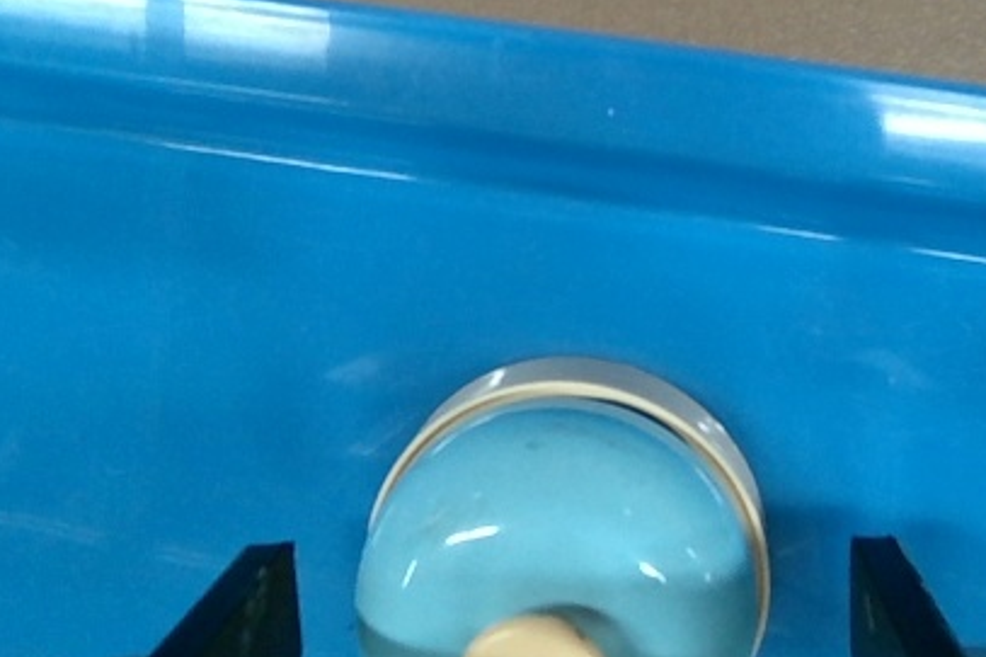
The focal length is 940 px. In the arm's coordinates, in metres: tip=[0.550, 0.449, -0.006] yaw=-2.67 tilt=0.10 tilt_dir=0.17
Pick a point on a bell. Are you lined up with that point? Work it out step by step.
Bell: pixel (563, 566)
Going straight down, the gripper lands at: (573, 556)
Error right in the picture ≈ 0.006 m
Error up in the picture ≈ 0.017 m
Picture right, in the arm's axes = (cos(yaw), sin(yaw)) = (cos(-2.67), sin(-2.67)) = (-0.891, -0.454)
Picture up, in the arm's axes = (-sin(yaw), cos(yaw)) = (0.454, -0.891)
Move = error right × picture right + error up × picture up = 0.006 × (-0.891, -0.454) + 0.017 × (0.454, -0.891) = (0.002, -0.018) m
Goal = tip + move = (0.550, 0.449) + (0.002, -0.018) = (0.552, 0.431) m
Distance to move = √(0.002² + (-0.018)²) = 0.018 m
Lined up (within 0.02 m)? 0.018 < 0.02, so yes
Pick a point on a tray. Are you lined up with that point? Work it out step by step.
Tray: pixel (582, 90)
Going straight down, the gripper lands at: (573, 556)
Error right in the picture ≈ 0.009 m
Error up in the picture ≈ 0.079 m
Picture right, in the arm's axes = (cos(yaw), sin(yaw)) = (cos(-2.67), sin(-2.67)) = (-0.891, -0.454)
Picture up, in the arm's axes = (-sin(yaw), cos(yaw)) = (0.454, -0.891)
Move = error right × picture right + error up × picture up = 0.009 × (-0.891, -0.454) + 0.079 × (0.454, -0.891) = (0.028, -0.074) m
Goal = tip + move = (0.550, 0.449) + (0.028, -0.074) = (0.578, 0.375) m
Distance to move = √(0.028² + (-0.074)²) = 0.079 m
Lined up (within 0.02 m)? 0.079 ≥ 0.02, so no
